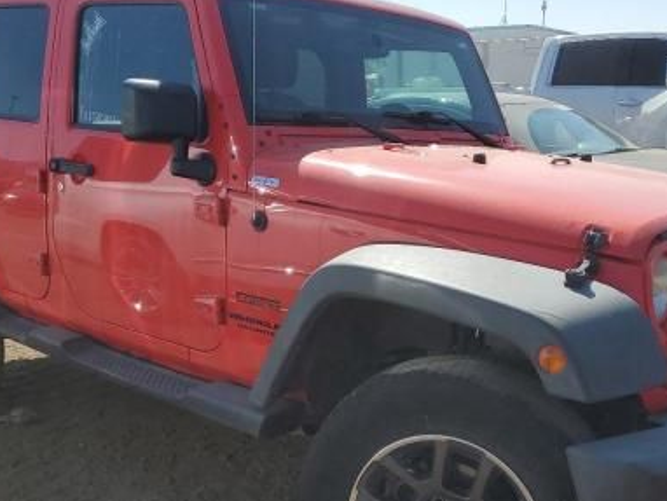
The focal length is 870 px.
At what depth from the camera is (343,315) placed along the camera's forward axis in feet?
8.82

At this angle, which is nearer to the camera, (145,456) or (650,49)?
(145,456)

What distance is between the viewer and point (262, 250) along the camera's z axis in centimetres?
284

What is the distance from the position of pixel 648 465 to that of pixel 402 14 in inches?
92.4

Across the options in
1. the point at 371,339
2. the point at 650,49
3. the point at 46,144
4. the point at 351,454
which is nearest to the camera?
the point at 351,454

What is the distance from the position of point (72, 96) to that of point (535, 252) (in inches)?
81.1

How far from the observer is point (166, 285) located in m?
3.16

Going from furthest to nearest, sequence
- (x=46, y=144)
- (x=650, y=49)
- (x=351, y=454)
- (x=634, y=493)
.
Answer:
(x=650, y=49)
(x=46, y=144)
(x=351, y=454)
(x=634, y=493)

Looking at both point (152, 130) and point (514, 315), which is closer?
point (514, 315)

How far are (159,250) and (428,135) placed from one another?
1.12 metres

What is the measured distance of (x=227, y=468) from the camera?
3.78 metres

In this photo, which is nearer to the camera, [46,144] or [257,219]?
[257,219]

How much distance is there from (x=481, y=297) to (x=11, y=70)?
2.61 metres

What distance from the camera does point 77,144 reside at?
11.4 feet

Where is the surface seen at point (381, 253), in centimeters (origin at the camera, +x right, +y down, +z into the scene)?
(14, 1, 247)

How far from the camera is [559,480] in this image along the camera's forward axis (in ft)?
6.81

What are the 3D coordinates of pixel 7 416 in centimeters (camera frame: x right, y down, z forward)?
(-162, 83, 438)

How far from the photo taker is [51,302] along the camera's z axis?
3755mm

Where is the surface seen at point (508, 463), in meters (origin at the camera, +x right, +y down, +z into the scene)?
(0.44, 0.54, 2.15)

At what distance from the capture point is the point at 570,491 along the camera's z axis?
2069mm

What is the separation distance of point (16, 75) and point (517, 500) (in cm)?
280

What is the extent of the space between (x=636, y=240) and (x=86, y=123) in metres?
2.19

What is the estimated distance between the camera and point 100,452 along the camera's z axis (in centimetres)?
396
